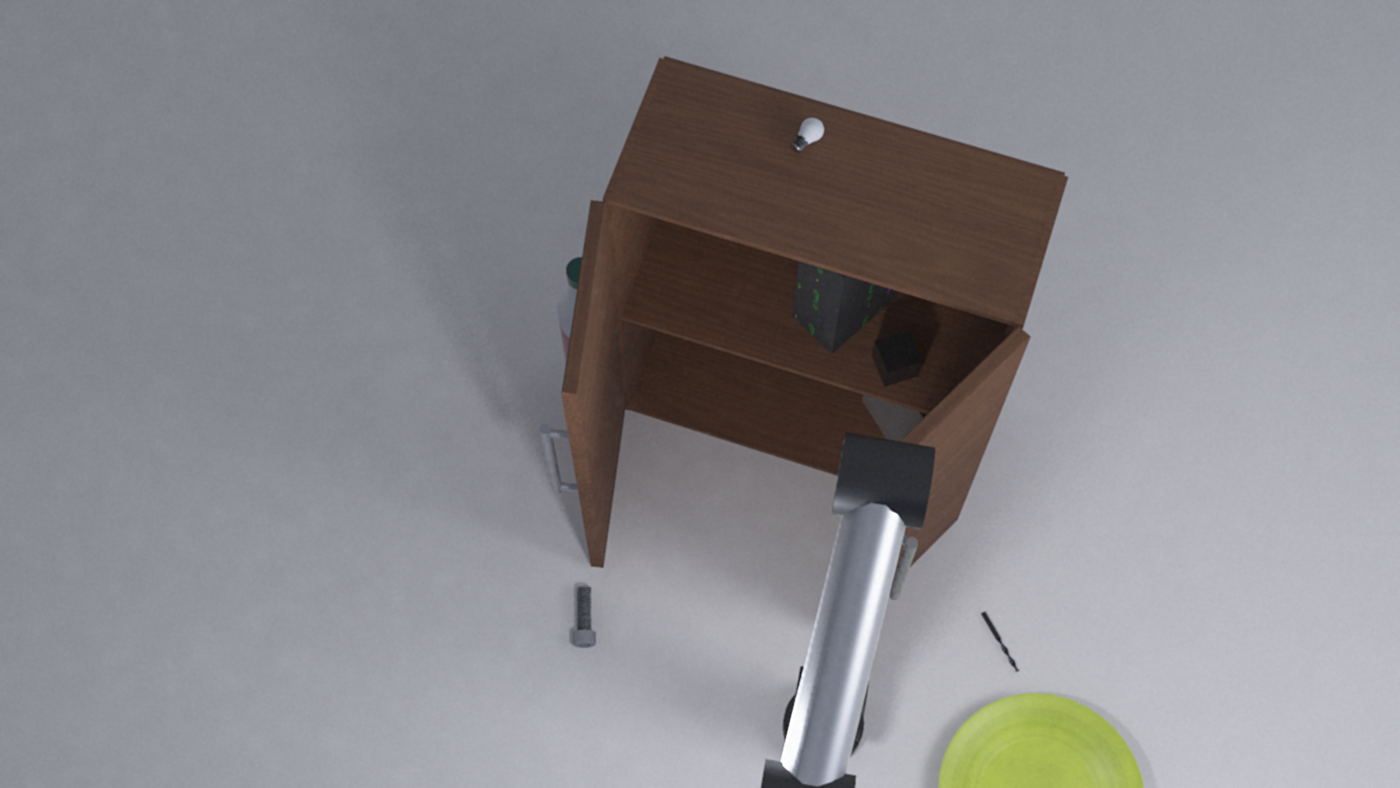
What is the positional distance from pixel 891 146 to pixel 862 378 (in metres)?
0.273

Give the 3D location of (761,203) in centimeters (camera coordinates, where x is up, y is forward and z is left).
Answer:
(16.8, 167.2, -5.4)

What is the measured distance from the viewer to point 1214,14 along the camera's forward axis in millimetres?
2334

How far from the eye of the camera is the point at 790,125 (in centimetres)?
170.2

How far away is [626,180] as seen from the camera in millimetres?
1681

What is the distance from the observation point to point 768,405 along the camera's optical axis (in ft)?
6.975

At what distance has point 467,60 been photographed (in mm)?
2306

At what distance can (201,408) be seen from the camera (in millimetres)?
2131

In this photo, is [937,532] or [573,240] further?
[573,240]

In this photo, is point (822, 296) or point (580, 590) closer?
point (822, 296)

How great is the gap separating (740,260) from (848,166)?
0.262 metres

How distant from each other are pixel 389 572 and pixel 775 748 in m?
0.459

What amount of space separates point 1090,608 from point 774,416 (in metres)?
0.403

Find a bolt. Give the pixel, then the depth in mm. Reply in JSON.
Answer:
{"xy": [584, 619], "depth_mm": 2020}

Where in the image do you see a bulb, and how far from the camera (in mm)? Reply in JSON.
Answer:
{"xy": [807, 134], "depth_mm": 1679}

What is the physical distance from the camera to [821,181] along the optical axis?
1.681 meters

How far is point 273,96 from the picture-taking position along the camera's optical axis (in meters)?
2.286

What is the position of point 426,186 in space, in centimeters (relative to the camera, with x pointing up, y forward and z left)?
(24.5, 224.0, 32.3)

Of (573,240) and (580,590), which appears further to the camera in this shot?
(573,240)
